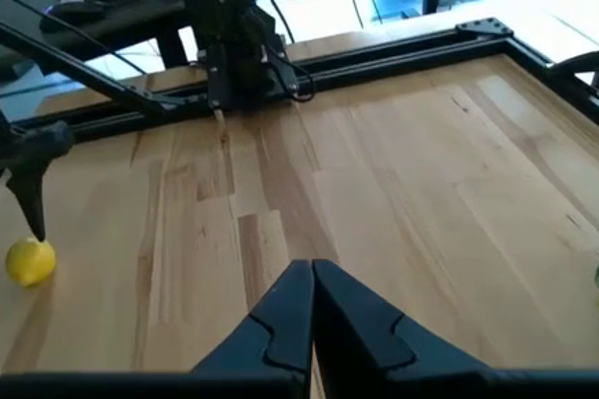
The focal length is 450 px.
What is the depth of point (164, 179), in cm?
53.9
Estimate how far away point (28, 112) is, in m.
0.696
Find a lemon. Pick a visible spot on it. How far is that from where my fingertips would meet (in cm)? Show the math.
Where the fingertips would meet: at (317, 273), depth: about 10.9 cm
Lemon: at (32, 259), depth: about 42.2 cm
Ahead = object depth - fingertip depth = 42.2 - 10.9 = 31.3 cm
Right of the fingertips: about -24.2 cm
Down from the fingertips: about 4.1 cm
Total distance = sqrt(ahead^2 + right^2 + down^2) = sqrt(31.3^2 + (-24.2)^2 + 4.1^2) = 39.8 cm
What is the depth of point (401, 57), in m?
0.643
